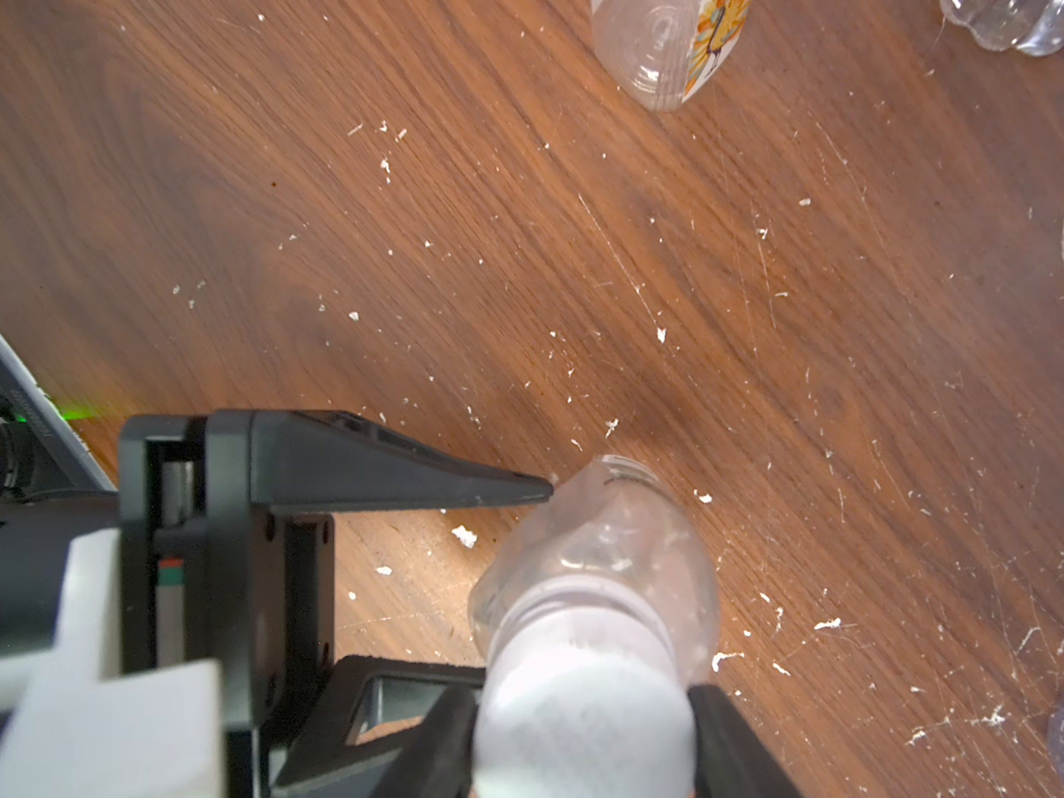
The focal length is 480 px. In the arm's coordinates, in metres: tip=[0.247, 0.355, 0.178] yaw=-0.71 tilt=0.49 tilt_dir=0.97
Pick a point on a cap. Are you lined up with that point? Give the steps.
Cap: at (585, 757)
Spot straight below the gripper: (563, 713)
Offset right in the picture ≈ 0.004 m
Offset up in the picture ≈ 0.001 m
Picture right, in the arm's axes = (cos(yaw), sin(yaw)) = (cos(-0.71), sin(-0.71)) = (0.758, -0.652)
Picture up, in the arm's axes = (-sin(yaw), cos(yaw)) = (0.652, 0.758)
Move = offset right * picture right + offset up * picture up = 0.004 * (0.758, -0.652) + 0.001 * (0.652, 0.758) = (0.004, -0.002) m
Target = tip + move = (0.247, 0.355) + (0.004, -0.002) = (0.251, 0.353) m
Distance to move = sqrt(0.004^2 + (-0.002)^2) = 0.004 m
Lined up (within 0.02 m)? 0.004 < 0.02, so yes
